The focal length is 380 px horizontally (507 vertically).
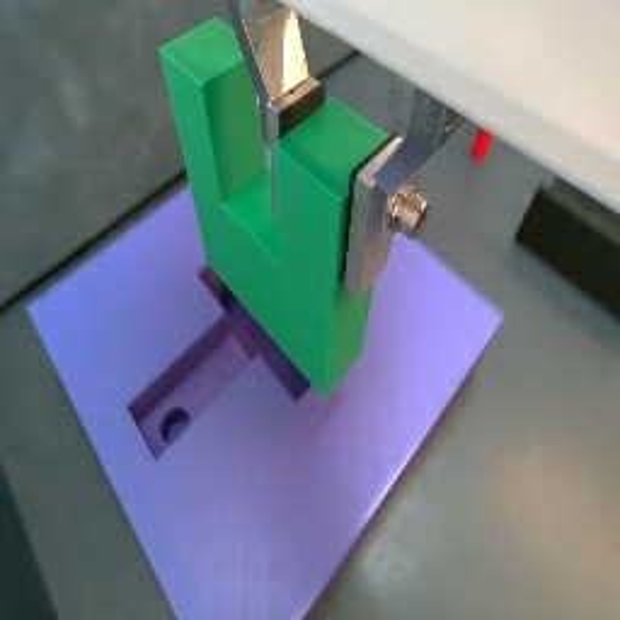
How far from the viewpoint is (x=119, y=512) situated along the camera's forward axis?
0.249 m

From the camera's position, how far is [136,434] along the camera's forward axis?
0.217 meters

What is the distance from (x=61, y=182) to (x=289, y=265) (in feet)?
0.922

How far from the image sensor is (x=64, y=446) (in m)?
0.269

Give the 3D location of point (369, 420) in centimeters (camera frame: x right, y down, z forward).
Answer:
(3.9, 4.7, 22.0)

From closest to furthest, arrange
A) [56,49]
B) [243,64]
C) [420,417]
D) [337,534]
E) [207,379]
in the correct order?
1. [243,64]
2. [337,534]
3. [420,417]
4. [207,379]
5. [56,49]

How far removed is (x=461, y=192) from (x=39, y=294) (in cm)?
40.3

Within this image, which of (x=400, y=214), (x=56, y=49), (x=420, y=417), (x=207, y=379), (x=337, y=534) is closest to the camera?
(x=400, y=214)

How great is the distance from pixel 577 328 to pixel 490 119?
313 mm

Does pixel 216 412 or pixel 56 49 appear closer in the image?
pixel 216 412

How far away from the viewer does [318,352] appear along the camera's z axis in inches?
6.99

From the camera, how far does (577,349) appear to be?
30.0 cm

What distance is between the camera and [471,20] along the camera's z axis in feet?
0.204

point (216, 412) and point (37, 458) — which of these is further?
point (37, 458)

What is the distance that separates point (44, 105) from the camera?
1.063 feet

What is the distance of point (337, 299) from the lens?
150mm

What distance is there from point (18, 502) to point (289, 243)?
0.793ft

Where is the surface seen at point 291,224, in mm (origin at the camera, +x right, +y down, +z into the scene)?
(-4, -25, 144)

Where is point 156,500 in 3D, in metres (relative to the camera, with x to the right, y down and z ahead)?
(-0.078, 0.075, 0.201)

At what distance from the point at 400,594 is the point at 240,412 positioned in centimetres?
12.7

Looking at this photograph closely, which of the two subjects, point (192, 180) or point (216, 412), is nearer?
point (192, 180)

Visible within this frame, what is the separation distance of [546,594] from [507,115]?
249 millimetres

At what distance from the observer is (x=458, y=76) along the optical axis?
6.6cm
